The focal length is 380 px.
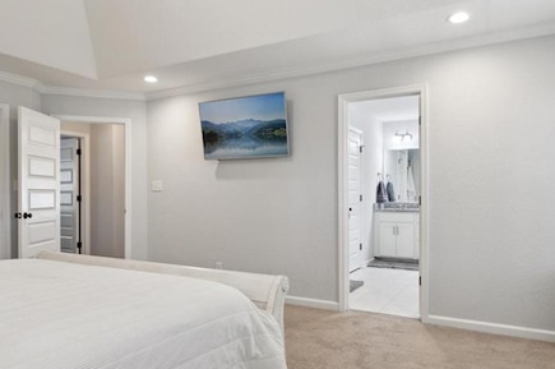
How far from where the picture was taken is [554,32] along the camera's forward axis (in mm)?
2741

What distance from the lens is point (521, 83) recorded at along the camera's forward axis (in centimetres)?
285

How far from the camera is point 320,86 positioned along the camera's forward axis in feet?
12.3

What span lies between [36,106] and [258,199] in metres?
2.75

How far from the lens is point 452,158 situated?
3090 millimetres

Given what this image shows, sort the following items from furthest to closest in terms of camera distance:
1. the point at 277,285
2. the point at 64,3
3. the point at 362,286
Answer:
the point at 362,286, the point at 64,3, the point at 277,285

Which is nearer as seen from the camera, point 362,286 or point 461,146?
point 461,146

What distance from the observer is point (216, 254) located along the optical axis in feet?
14.3

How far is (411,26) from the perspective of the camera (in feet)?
9.31

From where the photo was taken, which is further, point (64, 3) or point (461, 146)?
point (64, 3)

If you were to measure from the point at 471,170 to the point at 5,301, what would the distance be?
3.06m

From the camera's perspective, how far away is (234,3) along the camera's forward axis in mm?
3174

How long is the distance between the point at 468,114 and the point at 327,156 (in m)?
1.30

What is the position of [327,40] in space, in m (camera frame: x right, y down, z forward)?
(0.41, -1.16, 3.12)

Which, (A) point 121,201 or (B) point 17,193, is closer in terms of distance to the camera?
(B) point 17,193

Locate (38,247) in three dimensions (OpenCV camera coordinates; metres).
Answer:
(-2.50, 0.67, 4.20)

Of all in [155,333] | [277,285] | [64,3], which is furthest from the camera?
[64,3]

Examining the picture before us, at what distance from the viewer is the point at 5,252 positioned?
13.5 feet

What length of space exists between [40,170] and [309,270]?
3.02 meters

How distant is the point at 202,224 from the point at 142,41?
197cm

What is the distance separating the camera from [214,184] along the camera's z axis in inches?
174

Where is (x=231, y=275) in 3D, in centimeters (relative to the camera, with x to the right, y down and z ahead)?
(-22, 44, 186)

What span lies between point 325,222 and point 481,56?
1947 millimetres
